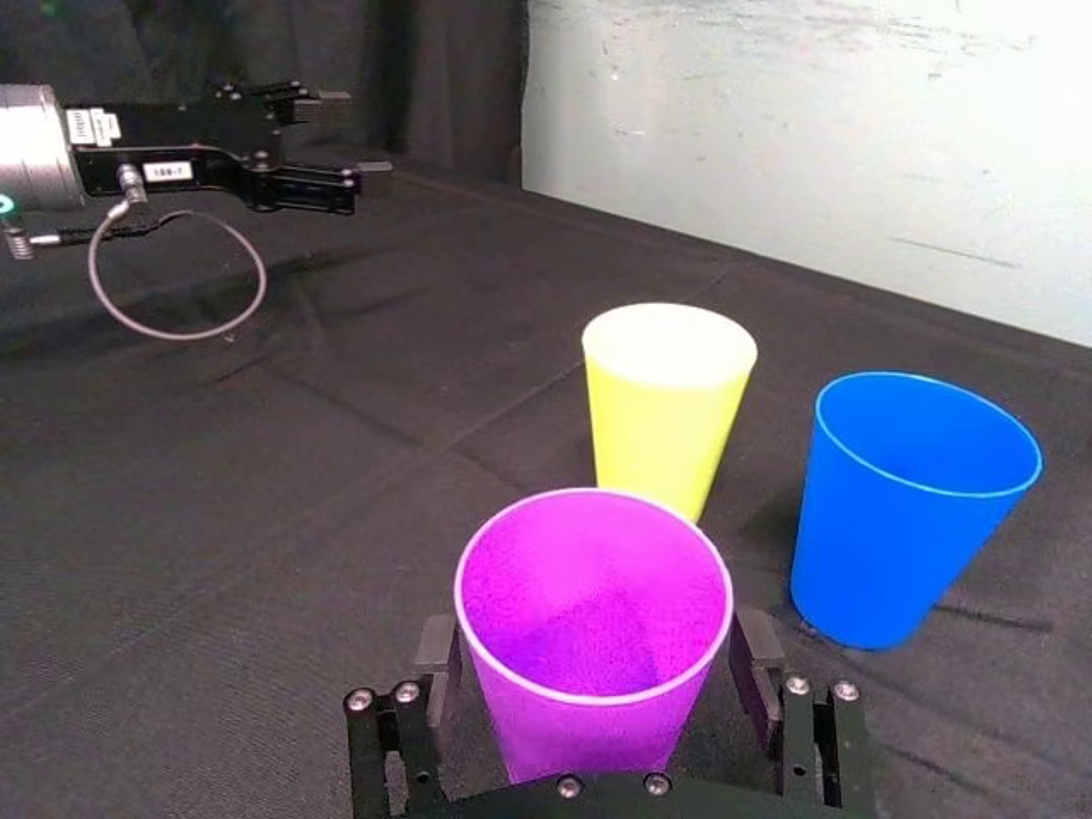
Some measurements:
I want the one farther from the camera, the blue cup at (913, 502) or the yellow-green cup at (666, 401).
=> yellow-green cup
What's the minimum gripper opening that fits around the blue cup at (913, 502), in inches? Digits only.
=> 2.3
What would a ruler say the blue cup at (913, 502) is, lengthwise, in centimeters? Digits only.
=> 9.3
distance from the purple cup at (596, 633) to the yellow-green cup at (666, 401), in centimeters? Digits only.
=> 7.8
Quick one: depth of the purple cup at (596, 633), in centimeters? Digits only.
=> 20.5
